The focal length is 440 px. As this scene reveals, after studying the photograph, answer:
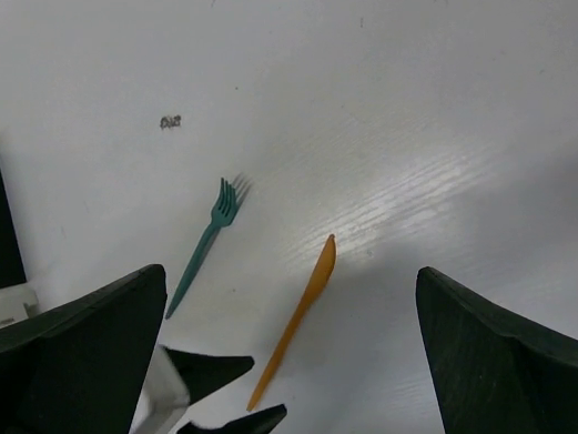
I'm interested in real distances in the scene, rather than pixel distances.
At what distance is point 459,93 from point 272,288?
0.686 ft

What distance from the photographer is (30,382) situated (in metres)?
0.079

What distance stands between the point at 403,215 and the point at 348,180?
4.8cm

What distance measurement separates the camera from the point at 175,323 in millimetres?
447

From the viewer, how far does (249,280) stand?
38.4 cm

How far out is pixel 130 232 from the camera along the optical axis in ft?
1.544

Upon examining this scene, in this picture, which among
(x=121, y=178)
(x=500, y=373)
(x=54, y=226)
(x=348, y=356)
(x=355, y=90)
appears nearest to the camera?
(x=500, y=373)

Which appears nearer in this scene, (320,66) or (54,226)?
(320,66)

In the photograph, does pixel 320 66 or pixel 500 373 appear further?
pixel 320 66

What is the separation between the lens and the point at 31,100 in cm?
55.3

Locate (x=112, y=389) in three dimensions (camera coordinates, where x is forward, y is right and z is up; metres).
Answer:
(0.111, -0.045, -0.044)

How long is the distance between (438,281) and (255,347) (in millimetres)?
291

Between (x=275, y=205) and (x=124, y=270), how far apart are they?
0.222m

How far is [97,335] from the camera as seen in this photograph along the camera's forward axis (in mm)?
104

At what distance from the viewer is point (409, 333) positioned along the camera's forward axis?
30.4 cm

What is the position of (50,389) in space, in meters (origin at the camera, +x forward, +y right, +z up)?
(0.085, -0.046, -0.033)

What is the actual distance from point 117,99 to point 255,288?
24.9cm

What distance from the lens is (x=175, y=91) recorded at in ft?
1.338

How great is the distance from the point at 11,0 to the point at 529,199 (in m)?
0.630

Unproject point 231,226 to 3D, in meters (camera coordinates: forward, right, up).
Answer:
(0.388, -0.051, -0.009)

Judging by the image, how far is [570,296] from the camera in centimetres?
24.5

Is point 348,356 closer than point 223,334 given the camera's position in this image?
Yes

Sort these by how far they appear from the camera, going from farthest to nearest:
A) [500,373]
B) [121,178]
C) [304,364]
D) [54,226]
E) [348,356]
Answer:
1. [54,226]
2. [121,178]
3. [304,364]
4. [348,356]
5. [500,373]
